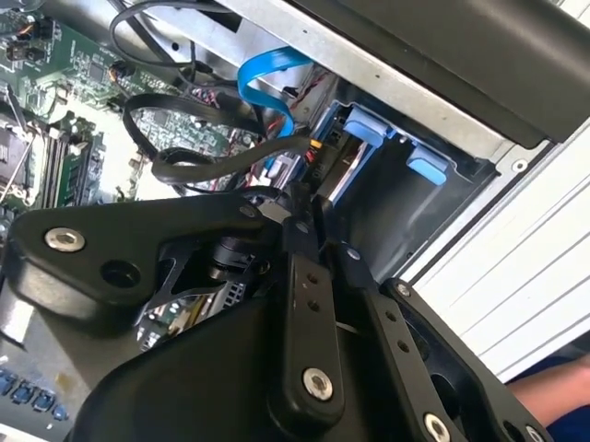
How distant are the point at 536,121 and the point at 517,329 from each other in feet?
1.120

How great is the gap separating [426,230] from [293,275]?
0.101 meters

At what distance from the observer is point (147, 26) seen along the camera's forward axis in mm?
277

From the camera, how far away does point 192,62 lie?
27.0 cm

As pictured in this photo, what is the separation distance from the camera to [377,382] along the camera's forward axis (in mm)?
78

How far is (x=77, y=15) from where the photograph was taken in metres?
0.282

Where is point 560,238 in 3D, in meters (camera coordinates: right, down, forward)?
(0.239, 0.018, 0.323)

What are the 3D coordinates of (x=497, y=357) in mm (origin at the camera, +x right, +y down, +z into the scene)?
(233, 159, 414)

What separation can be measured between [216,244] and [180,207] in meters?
0.016

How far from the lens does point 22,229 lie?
0.227 feet

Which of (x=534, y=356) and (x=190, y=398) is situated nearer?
(x=190, y=398)

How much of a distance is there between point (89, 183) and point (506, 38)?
0.355 meters

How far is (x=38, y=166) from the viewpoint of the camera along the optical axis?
0.345 metres

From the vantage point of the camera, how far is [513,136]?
128 mm

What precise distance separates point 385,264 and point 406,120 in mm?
81

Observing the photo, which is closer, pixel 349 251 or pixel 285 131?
pixel 349 251

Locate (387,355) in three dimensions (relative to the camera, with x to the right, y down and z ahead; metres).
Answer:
(0.021, 0.030, 0.080)

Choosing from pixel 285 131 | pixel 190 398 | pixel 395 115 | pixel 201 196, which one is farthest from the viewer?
pixel 285 131

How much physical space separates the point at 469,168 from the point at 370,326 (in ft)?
0.302

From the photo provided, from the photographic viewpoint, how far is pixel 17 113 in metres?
0.319

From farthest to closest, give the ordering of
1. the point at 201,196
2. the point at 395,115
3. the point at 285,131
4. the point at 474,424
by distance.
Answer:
the point at 285,131, the point at 395,115, the point at 201,196, the point at 474,424

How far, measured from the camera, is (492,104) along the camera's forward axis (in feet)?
0.404

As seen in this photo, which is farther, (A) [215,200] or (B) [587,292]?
(B) [587,292]
